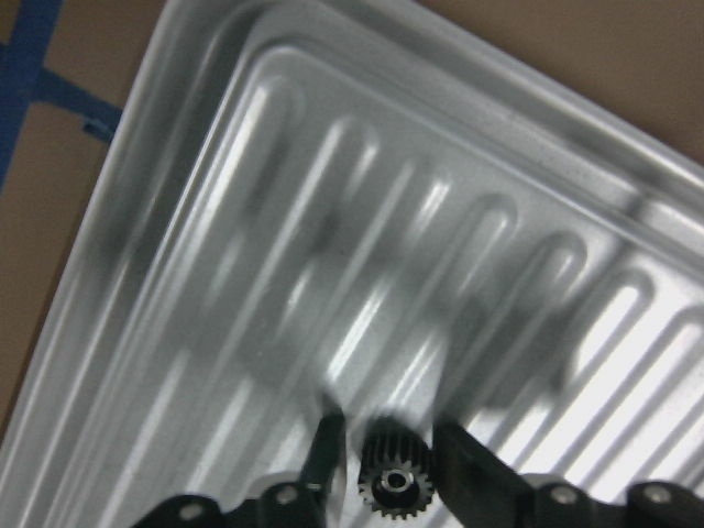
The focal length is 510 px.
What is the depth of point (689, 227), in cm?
12.6
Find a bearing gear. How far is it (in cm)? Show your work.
Location: (394, 481)
Opposite edges: (361, 464), (430, 474)
Span in the image = √((430 - 361)² + (474 - 464)²) = 70 px
Actual span ≈ 1.9 cm
Distance from the camera = focal length · actual span / span in the image = 510 · 1.9 / 70 = 13.8 cm
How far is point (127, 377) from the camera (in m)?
0.152
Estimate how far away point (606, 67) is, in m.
0.120
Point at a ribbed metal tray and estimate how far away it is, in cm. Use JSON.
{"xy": [353, 206], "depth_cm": 13.2}
